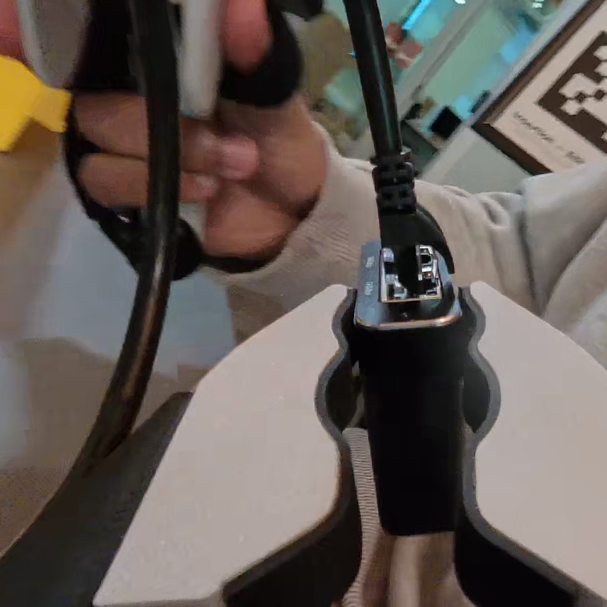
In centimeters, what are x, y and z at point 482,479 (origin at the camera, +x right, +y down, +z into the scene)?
(2.5, 2.4, 7.3)

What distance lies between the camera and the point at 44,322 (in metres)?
0.24

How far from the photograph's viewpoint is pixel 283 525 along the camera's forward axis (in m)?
0.07

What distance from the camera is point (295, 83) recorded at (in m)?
0.19

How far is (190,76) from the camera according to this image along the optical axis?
0.16 m

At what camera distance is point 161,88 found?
0.354 ft

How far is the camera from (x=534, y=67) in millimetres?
821

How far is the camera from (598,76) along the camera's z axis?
2.564 feet

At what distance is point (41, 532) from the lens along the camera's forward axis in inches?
3.06

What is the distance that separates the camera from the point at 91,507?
80 millimetres
